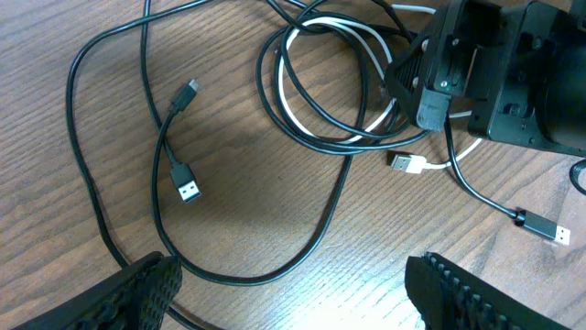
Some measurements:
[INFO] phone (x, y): no phone in view
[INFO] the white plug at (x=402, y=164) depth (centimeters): 24.2
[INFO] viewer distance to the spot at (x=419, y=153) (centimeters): 24.8
